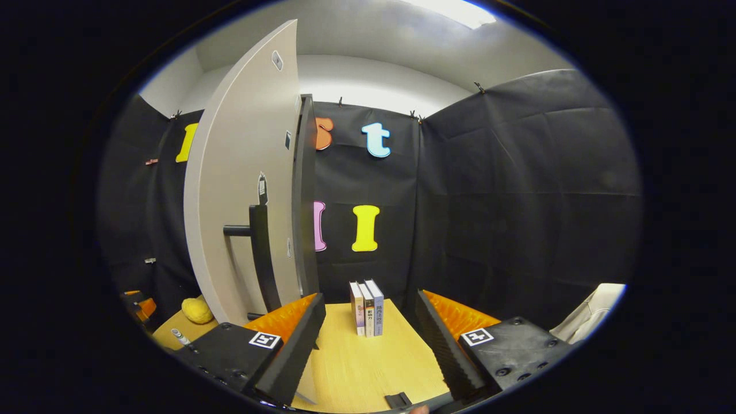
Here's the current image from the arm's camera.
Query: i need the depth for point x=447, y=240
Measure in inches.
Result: approximately 33.6in
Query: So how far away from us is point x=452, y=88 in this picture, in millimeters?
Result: approximately 1353mm
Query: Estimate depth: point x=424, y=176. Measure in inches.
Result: approximately 41.1in
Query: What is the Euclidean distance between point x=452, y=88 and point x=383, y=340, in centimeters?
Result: approximately 228.2cm
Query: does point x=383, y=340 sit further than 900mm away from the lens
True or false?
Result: false
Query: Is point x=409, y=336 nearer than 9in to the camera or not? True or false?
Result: false
